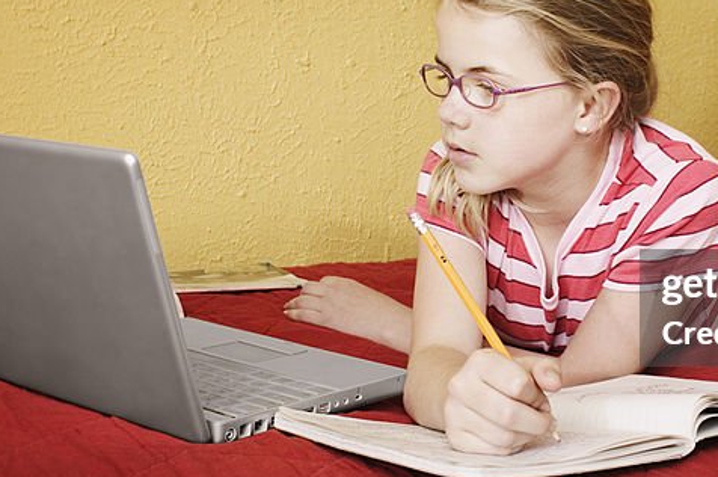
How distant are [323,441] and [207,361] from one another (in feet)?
0.86

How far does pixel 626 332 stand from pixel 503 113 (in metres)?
0.22

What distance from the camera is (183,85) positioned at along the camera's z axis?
151cm

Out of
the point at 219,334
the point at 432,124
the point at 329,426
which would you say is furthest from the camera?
the point at 432,124

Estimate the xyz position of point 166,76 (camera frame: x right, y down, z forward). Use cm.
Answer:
(-26, -23, 150)

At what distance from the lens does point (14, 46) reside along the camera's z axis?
1404 mm

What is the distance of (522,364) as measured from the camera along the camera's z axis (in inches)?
27.2

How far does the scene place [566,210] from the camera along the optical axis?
3.41 ft

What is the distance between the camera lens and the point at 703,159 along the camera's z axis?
3.30 feet

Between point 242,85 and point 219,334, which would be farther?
point 242,85

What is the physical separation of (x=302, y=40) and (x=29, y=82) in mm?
384

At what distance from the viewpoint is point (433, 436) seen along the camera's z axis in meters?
0.75

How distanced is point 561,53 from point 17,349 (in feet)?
1.69

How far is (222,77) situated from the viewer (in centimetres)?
153

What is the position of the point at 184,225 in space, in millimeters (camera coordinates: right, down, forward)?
(-245, -21, 1557)

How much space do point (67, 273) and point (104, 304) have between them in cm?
4

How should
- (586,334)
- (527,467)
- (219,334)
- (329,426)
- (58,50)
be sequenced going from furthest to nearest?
(58,50), (219,334), (586,334), (329,426), (527,467)

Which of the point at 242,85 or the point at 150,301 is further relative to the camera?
the point at 242,85

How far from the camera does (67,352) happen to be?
2.74ft

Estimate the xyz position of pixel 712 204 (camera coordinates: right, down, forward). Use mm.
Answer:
(332, -31, 969)

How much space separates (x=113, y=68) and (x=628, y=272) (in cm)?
83

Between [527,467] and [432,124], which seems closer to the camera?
[527,467]

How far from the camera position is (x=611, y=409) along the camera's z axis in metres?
0.74
